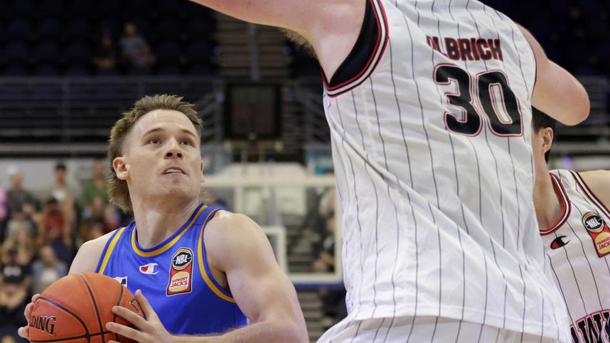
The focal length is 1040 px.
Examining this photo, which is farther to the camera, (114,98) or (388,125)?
(114,98)

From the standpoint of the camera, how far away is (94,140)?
16.3 meters

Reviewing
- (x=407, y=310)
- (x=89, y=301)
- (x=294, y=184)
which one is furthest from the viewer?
(x=294, y=184)

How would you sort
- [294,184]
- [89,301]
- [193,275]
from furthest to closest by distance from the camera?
1. [294,184]
2. [193,275]
3. [89,301]

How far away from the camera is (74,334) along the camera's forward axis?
3.08 metres

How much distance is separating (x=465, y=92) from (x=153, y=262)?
5.72 feet

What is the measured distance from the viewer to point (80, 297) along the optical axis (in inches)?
123

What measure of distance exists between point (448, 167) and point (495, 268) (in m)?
0.25

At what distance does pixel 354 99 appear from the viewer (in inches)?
96.1

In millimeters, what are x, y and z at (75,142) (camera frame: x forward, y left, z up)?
(16406, 3565, 454)

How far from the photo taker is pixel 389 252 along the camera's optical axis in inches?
93.5

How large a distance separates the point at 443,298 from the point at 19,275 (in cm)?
1046

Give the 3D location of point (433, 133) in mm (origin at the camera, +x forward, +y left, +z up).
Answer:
(2405, -297, 87)

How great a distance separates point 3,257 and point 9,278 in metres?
0.50

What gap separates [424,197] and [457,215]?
9cm

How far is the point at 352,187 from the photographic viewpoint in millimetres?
2473

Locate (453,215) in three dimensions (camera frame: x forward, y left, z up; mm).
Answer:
(2379, -341, -101)

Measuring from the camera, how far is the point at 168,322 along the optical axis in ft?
12.1

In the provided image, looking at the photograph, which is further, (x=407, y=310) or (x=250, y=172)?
(x=250, y=172)

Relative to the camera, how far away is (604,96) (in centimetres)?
1636

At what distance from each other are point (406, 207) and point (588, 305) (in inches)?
63.2

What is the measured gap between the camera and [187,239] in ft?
12.6
